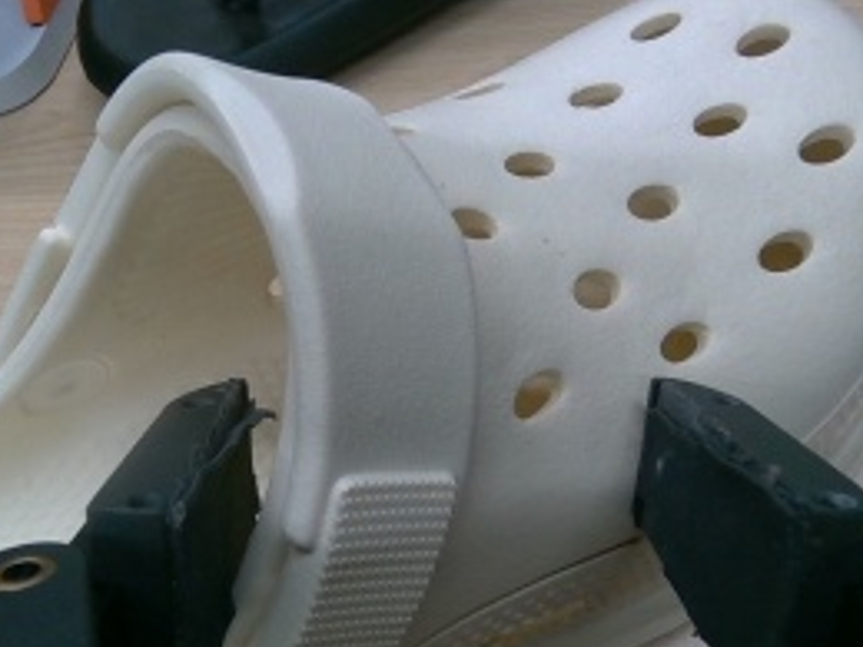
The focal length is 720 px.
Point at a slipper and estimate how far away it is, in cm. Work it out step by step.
Pixel: (297, 38)
Edges: (78, 44), (380, 44)
Size in pixels = 380 − 78 = 302 px
Physical size ≈ 10.1 cm
Depth = focal length × physical size / size in pixels = 720 × 10.1 / 302 = 24.1 cm
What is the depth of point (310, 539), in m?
0.089
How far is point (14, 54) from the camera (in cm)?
25.8
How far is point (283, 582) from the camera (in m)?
0.082
